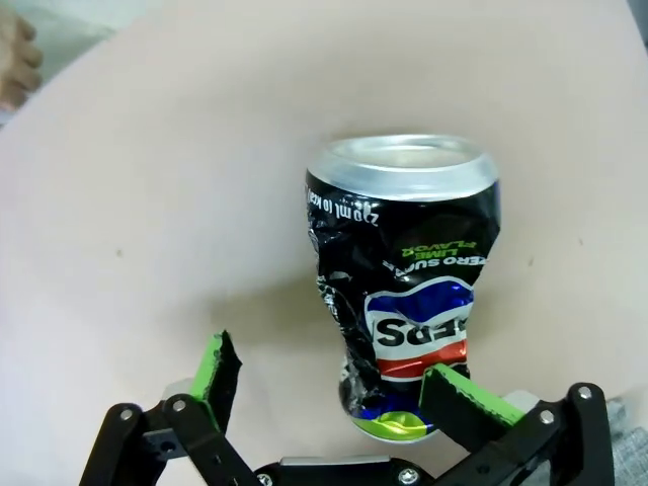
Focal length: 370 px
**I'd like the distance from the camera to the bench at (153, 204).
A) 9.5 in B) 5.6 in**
B)

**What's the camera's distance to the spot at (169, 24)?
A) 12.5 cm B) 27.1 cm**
A)

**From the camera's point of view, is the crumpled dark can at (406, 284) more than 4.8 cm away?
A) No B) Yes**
B)

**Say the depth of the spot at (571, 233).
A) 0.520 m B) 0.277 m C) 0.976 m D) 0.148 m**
D)

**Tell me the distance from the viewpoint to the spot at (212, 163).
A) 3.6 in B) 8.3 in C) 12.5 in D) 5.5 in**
D)

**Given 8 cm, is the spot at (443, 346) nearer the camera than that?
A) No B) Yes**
A)

